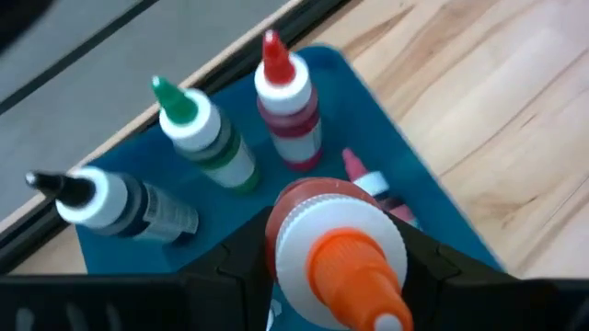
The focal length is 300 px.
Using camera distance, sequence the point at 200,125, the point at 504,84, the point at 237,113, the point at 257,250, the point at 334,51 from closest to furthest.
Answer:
the point at 257,250
the point at 200,125
the point at 334,51
the point at 237,113
the point at 504,84

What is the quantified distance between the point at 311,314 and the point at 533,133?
0.241 metres

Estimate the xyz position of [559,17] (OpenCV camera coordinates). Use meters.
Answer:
(0.223, -0.129, 0.252)

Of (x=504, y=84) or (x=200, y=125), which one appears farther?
(x=504, y=84)

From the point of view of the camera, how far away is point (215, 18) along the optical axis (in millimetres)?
1396

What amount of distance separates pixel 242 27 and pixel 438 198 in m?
1.409

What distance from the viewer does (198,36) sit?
1.376 metres

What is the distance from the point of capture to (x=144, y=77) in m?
1.339

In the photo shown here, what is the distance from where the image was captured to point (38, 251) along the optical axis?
0.237 metres

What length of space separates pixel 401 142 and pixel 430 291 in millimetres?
116

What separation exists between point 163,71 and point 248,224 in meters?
1.452

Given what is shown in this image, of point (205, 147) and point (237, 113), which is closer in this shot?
point (205, 147)

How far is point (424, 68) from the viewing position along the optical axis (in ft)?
0.820

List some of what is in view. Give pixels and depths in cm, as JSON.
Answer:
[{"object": "orange-capped food coloring bottle", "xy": [338, 246], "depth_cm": 5.5}, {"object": "white collar", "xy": [313, 230], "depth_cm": 5.9}]

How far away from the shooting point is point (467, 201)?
0.690 feet

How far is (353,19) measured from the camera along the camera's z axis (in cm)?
27.6

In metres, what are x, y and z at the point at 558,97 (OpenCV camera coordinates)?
(0.202, -0.055, 0.228)

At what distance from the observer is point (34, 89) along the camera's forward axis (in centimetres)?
140.5
